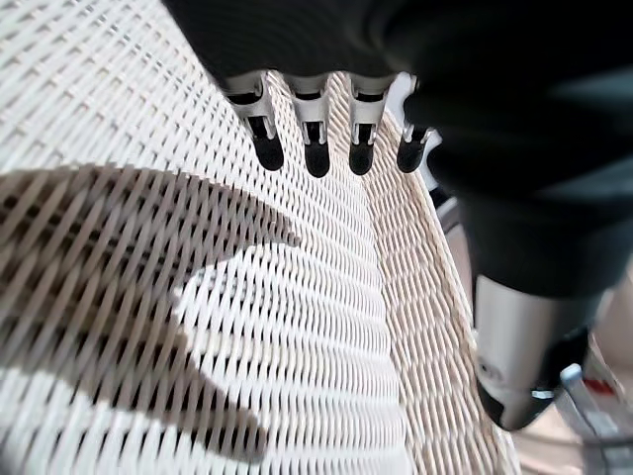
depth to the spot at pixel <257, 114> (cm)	11
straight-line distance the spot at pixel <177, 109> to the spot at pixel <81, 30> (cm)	5
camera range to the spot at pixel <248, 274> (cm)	15
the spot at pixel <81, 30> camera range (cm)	13
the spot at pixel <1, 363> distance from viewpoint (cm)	8
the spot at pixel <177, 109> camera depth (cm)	16
